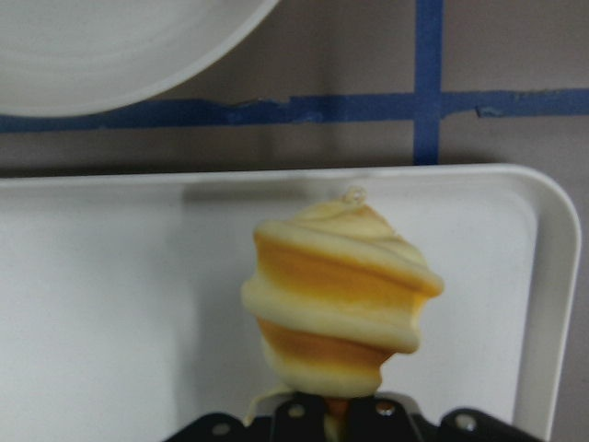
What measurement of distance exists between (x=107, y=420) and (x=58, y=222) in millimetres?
95

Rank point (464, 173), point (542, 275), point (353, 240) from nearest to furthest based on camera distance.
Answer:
1. point (353, 240)
2. point (464, 173)
3. point (542, 275)

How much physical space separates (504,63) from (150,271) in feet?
0.525

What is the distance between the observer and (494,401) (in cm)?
19.7

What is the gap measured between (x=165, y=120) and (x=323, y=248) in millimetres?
85

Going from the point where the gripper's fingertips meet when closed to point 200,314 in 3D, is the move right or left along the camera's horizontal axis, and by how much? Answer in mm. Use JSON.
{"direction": "left", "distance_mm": 53}

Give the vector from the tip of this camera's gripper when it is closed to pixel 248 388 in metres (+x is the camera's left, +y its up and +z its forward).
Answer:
(0.033, -0.018, 0.033)

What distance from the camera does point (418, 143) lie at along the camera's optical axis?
166 millimetres

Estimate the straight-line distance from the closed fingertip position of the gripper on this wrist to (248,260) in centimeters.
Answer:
5.5

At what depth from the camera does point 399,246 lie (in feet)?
0.423

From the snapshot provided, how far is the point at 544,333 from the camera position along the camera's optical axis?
0.183 m

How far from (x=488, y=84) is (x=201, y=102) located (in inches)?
4.26

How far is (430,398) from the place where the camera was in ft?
0.643

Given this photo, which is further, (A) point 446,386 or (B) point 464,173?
(A) point 446,386

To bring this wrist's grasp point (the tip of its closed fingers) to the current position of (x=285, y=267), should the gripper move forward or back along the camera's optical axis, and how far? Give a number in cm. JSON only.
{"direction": "back", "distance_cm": 3.9}

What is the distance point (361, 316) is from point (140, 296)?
10.3 centimetres

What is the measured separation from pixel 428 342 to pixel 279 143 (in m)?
0.108

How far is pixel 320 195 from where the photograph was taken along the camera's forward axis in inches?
6.68

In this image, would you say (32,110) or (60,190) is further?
(60,190)

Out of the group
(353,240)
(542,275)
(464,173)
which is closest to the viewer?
(353,240)

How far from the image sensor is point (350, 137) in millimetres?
165

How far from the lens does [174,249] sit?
17.5cm

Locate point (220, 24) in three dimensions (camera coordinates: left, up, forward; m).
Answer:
(0.024, 0.062, 0.136)

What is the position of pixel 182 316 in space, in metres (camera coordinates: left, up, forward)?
(0.049, -0.041, 0.183)

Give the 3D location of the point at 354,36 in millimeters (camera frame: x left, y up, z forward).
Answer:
(-21, 67, 156)

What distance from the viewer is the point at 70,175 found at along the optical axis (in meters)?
0.168

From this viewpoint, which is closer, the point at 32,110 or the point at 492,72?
the point at 32,110
